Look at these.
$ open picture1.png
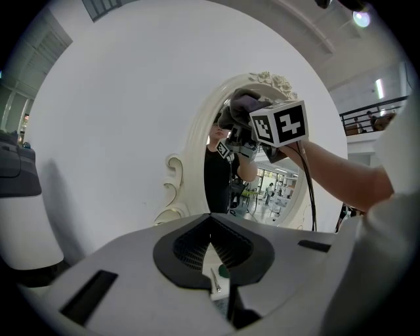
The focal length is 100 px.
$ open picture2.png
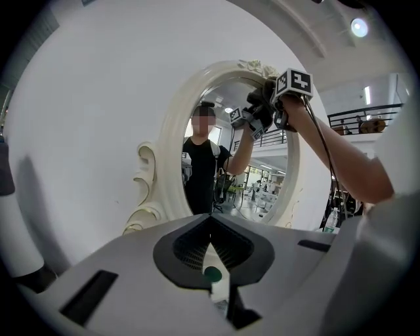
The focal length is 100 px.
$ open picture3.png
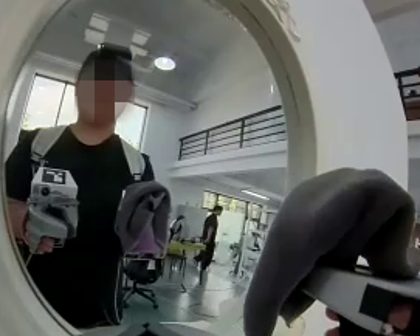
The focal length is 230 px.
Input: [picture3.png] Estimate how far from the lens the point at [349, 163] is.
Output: 54.4cm
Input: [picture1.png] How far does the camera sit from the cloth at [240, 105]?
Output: 22.0cm
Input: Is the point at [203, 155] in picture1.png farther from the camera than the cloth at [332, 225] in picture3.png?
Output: yep
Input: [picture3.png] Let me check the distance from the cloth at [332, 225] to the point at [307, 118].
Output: 34.3cm
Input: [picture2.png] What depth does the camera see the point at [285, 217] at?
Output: 32.8cm
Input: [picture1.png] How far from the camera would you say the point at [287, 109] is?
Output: 11.0cm
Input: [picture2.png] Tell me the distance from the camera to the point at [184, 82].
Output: 17.8cm
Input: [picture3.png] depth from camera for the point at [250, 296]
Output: 13.8cm
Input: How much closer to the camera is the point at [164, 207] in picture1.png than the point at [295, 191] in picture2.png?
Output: 11.0cm
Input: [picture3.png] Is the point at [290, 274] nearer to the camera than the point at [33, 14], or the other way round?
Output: the point at [290, 274]
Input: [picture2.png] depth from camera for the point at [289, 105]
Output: 19.6cm
